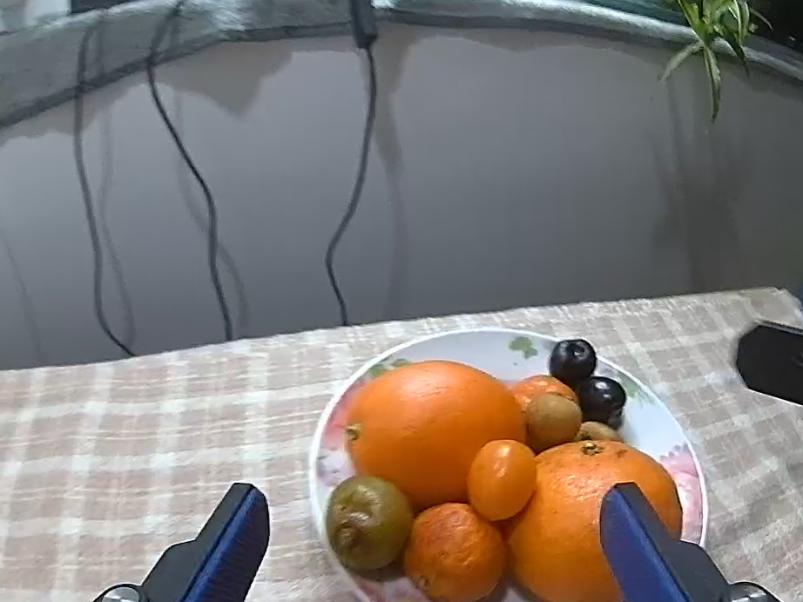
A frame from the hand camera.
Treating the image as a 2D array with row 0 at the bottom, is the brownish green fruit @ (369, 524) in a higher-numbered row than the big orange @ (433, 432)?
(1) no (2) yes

1

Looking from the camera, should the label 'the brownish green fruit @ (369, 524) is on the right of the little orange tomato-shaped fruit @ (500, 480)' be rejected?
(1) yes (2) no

1

